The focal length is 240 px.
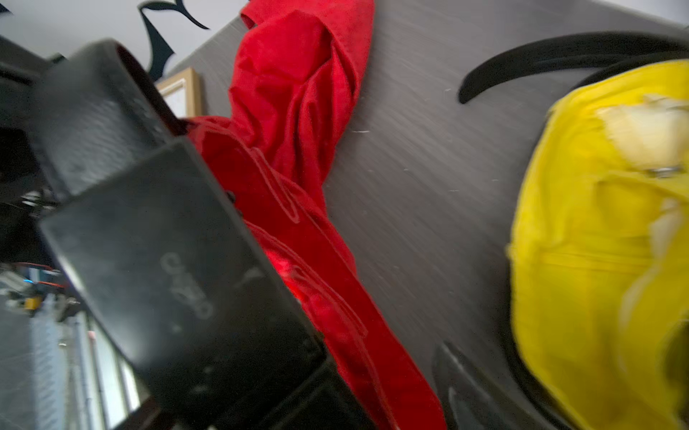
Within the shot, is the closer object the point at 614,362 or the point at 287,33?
the point at 614,362

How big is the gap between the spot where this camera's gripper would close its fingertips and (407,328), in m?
0.160

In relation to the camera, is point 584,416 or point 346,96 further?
point 346,96

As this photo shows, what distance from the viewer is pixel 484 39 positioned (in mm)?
337

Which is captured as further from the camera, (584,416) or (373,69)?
(373,69)

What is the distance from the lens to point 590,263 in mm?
191

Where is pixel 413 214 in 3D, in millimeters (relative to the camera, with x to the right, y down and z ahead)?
(90, -2, 270)

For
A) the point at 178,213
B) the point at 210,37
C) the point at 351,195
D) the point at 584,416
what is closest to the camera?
the point at 178,213

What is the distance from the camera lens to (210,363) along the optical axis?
0.063 meters

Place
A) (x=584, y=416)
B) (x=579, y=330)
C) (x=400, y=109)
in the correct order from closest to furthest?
(x=584, y=416) < (x=579, y=330) < (x=400, y=109)

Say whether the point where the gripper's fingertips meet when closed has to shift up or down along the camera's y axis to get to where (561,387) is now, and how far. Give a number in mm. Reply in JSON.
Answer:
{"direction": "down", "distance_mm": 61}

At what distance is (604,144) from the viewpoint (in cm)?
21.1

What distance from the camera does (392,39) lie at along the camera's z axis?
1.252 ft

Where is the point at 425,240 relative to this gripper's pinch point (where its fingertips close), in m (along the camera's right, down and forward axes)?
(0.098, -0.027, 0.161)

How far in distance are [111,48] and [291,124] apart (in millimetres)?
258

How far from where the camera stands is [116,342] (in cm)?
6.0

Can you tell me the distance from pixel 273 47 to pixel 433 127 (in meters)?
0.245

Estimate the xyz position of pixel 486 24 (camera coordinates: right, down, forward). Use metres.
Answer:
(0.222, -0.258, 0.346)

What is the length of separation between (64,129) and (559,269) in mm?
294

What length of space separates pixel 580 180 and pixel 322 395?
0.881 ft

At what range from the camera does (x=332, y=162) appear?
0.325m

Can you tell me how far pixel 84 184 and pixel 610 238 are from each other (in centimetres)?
31.7

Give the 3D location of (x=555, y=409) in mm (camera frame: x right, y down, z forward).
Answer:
(156, 125, 168)

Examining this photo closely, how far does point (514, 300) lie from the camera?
0.607 ft

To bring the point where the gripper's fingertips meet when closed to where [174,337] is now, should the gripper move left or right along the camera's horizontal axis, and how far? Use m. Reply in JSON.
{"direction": "left", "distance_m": 0.041}

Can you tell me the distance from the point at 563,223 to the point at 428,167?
13.0cm

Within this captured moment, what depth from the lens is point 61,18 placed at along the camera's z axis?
16.20 inches
